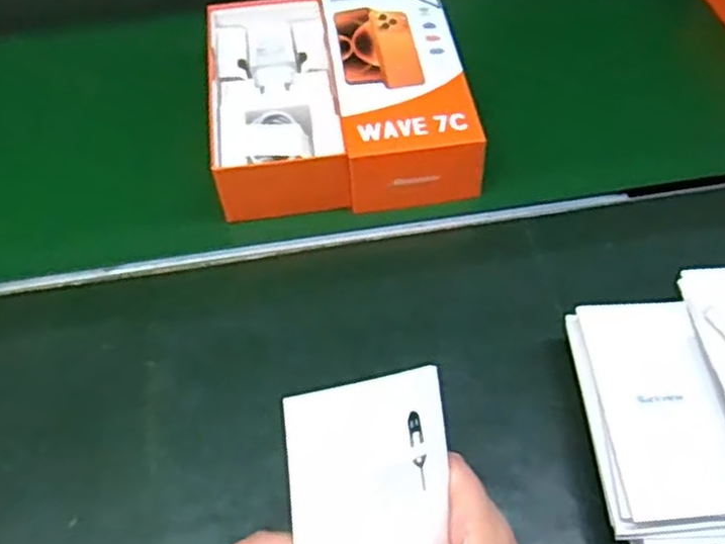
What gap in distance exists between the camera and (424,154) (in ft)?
1.612

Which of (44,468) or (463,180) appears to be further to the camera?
(463,180)

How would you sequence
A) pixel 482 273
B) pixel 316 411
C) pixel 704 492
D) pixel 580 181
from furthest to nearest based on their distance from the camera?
1. pixel 580 181
2. pixel 482 273
3. pixel 704 492
4. pixel 316 411

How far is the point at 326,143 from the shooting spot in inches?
20.67

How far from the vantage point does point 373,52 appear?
53.9cm

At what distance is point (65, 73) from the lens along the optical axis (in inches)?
22.57

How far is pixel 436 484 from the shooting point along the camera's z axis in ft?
1.123

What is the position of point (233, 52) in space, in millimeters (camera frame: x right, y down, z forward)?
(-98, -169, 582)

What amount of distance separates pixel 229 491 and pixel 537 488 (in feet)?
0.562

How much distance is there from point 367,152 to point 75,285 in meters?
0.208

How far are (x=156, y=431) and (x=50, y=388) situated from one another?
0.072m

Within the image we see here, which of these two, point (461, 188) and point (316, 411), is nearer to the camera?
point (316, 411)

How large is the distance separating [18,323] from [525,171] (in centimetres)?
35.6

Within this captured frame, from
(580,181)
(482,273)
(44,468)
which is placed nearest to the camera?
(44,468)

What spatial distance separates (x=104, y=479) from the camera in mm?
429

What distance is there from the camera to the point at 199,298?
1.575 feet

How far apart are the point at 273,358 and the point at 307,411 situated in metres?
0.136

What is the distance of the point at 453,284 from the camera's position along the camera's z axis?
18.69 inches

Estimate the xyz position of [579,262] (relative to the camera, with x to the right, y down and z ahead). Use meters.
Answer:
(0.141, -0.006, 0.480)

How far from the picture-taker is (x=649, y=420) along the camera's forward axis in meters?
0.388

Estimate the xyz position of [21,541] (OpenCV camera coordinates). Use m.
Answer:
(-0.180, 0.143, 0.418)

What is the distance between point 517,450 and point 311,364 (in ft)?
0.425

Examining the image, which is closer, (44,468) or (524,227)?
(44,468)
